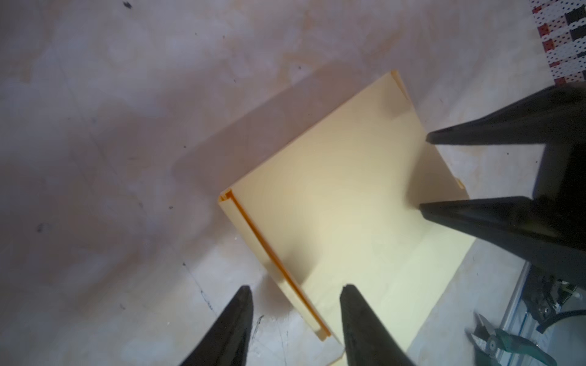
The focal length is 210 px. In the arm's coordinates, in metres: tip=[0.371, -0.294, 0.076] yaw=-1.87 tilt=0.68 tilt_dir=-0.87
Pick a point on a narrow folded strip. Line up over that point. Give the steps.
Narrow folded strip: pixel (257, 244)
Where the gripper would land: (283, 283)
Error right in the image ≈ -0.014 m
Error up in the image ≈ 0.020 m
Image right, in the arm's axes = (cos(yaw), sin(yaw)) = (cos(-1.87), sin(-1.87)) = (-0.295, -0.956)
Image up, in the arm's axes = (-sin(yaw), cos(yaw)) = (0.956, -0.295)
Move = error right · image right + error up · image up = -0.014 · (-0.295, -0.956) + 0.020 · (0.956, -0.295) = (0.023, 0.007) m
New position = tip + move = (0.371, -0.294) + (0.023, 0.007) = (0.394, -0.287) m
Distance to move = √(0.023² + 0.007²) = 0.024 m
Lined up already (within 0.02 m)? 0.024 ≥ 0.02, so no
